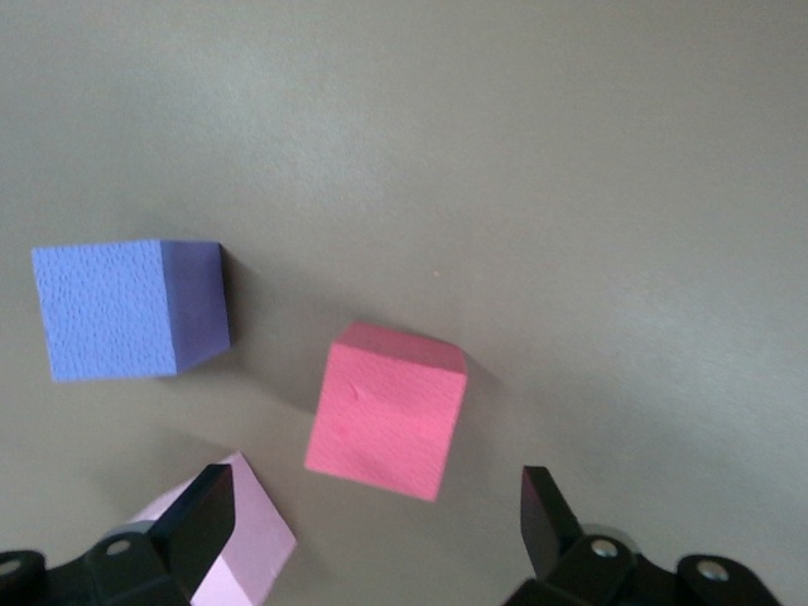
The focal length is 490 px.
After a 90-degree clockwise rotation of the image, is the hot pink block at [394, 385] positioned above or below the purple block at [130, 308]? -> below
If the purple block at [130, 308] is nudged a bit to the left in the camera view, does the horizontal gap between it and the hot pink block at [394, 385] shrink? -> no
